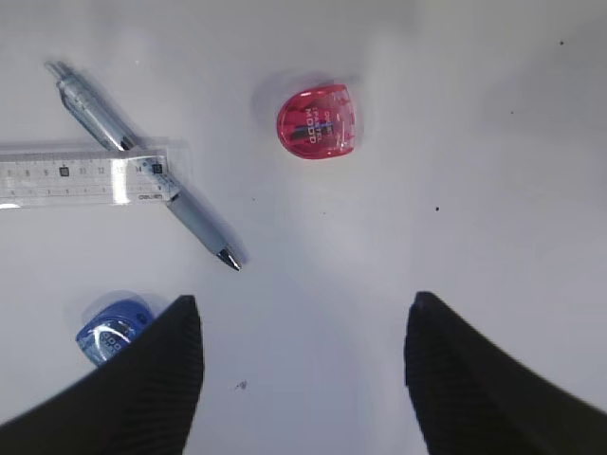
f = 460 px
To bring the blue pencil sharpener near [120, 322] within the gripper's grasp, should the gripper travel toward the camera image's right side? no
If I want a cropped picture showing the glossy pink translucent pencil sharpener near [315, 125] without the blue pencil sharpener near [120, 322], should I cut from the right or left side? left
